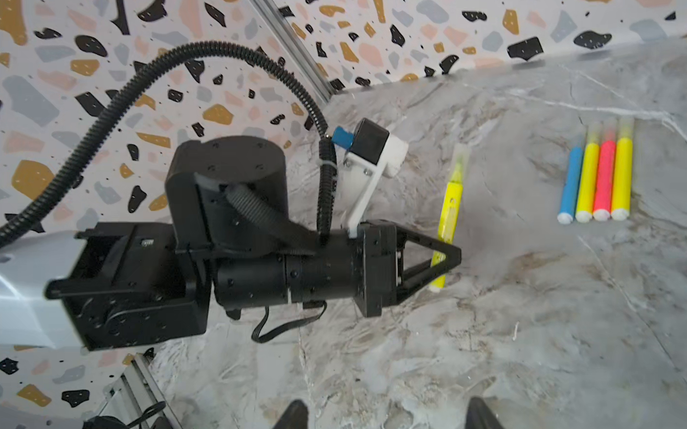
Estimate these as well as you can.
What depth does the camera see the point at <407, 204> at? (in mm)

502 mm

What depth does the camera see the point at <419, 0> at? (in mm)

590 mm

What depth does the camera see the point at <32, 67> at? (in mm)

611 mm

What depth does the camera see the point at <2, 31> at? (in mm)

588 mm

